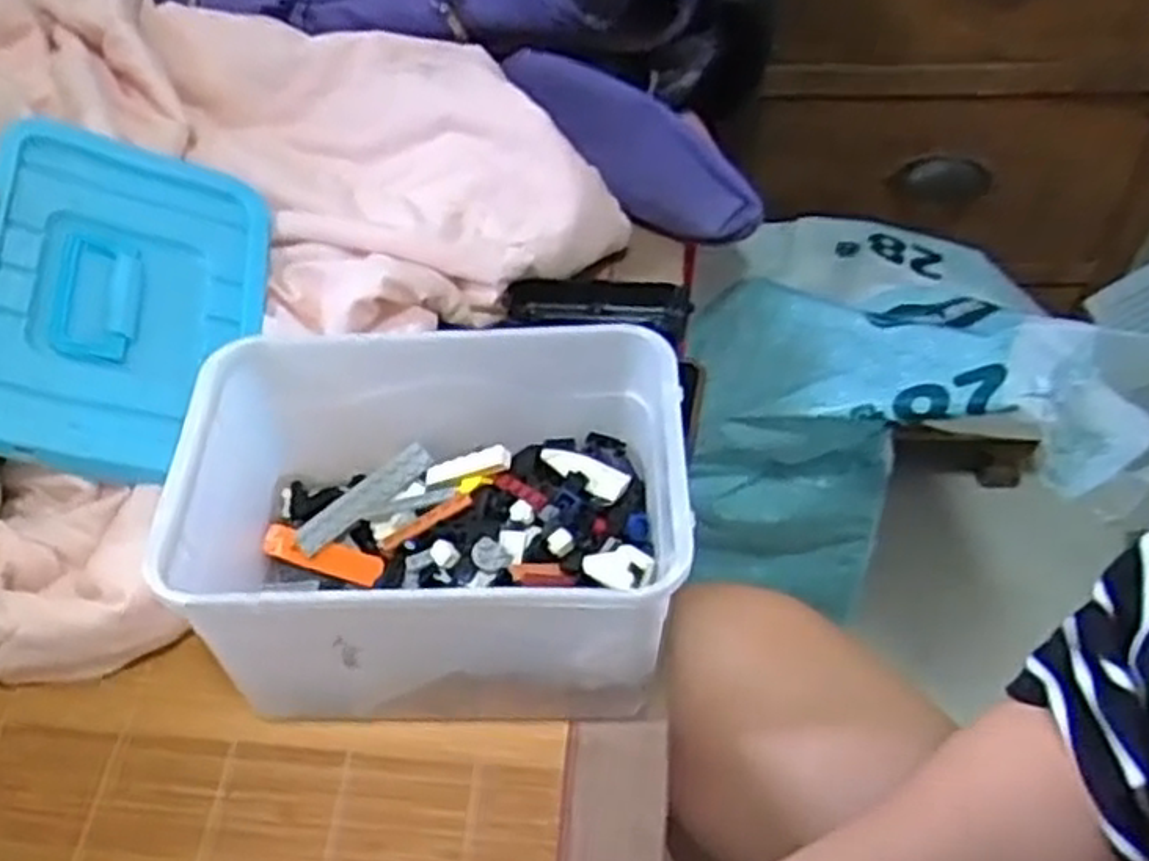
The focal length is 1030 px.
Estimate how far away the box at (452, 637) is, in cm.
47.9
